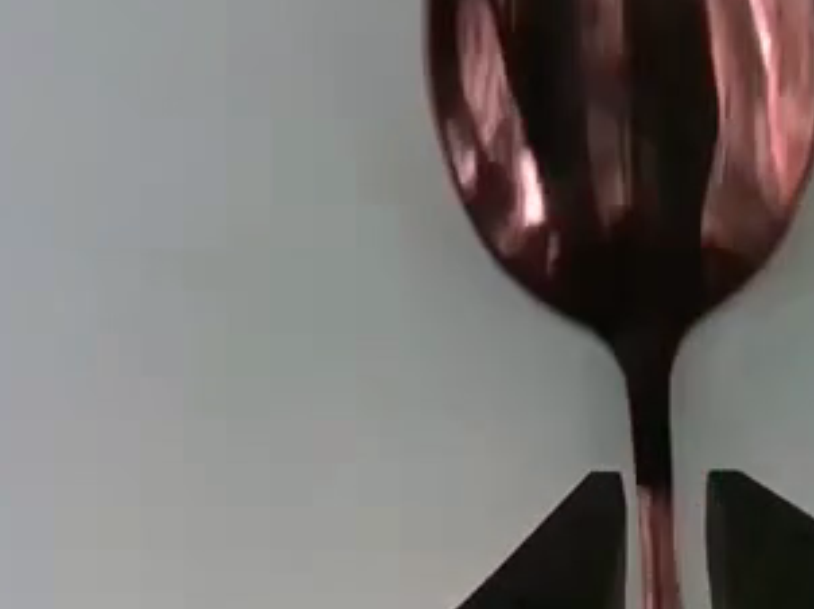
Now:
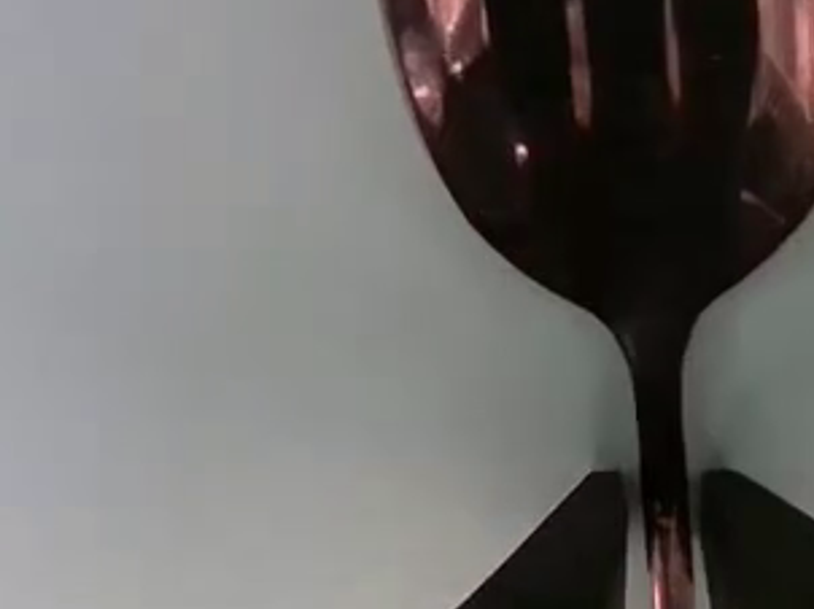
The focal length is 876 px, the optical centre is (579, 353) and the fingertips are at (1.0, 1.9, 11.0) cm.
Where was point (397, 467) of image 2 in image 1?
[410, 469]
